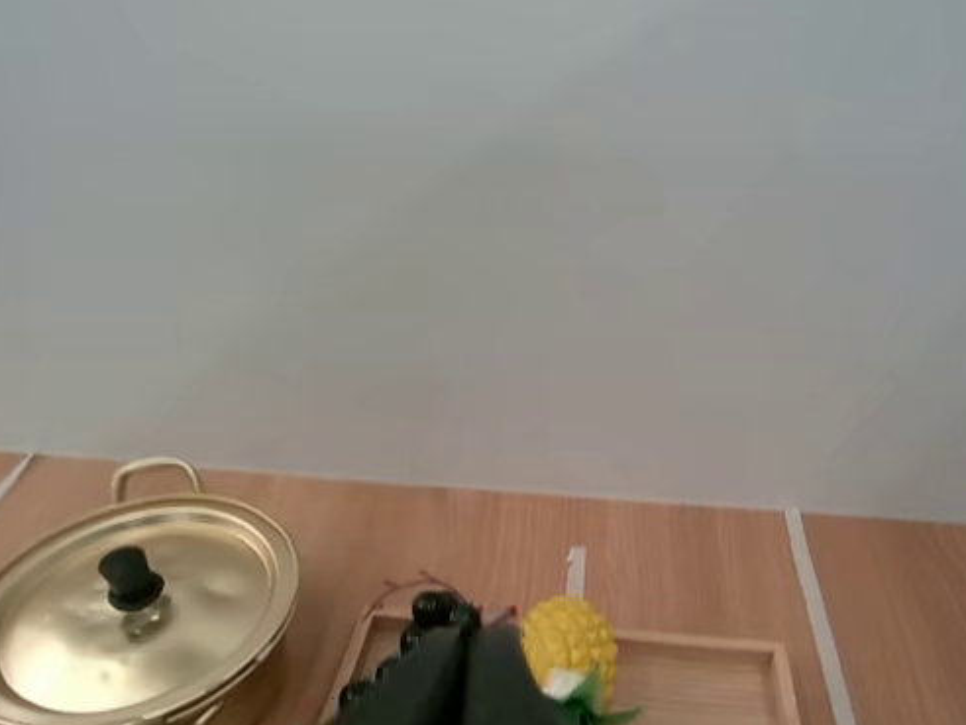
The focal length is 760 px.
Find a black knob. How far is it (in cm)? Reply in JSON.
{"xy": [136, 586], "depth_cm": 39.7}
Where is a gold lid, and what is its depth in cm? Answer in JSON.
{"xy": [57, 649], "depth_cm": 38.3}
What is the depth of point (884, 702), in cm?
45.8
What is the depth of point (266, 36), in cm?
41.6
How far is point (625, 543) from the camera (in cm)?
56.4
